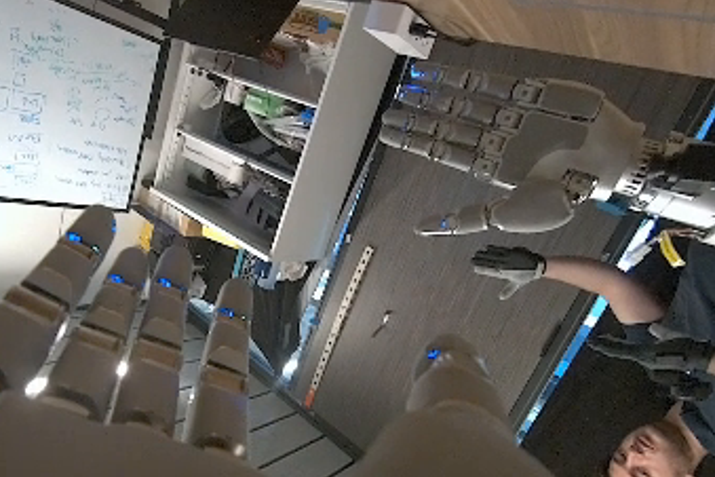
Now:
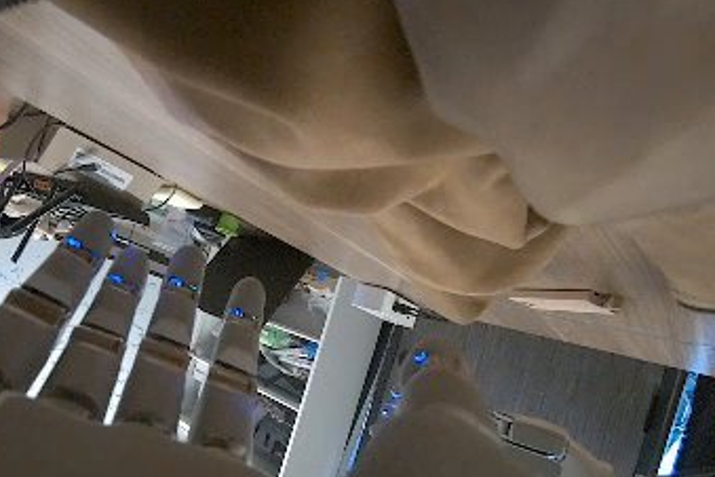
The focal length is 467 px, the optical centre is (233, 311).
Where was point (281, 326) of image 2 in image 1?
[276, 91]
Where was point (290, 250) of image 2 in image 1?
out of view
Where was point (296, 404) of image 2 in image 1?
[290, 176]
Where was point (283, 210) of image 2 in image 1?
out of view
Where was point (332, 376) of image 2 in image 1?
[331, 136]
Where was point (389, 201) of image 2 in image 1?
out of view
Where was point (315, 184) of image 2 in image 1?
out of view
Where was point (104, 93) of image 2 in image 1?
out of view
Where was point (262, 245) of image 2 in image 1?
out of view
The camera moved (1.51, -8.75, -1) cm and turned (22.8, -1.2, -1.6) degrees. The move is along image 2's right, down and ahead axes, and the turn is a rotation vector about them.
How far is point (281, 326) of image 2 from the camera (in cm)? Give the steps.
Match in image 1: (276, 91)
Lens distortion: small, but non-square pixels can throw off triangulation
Depth ≈ 224.3 cm
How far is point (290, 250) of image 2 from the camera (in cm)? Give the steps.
Match in image 1: out of view, so can't triangulate
Depth ≈ 96.9 cm
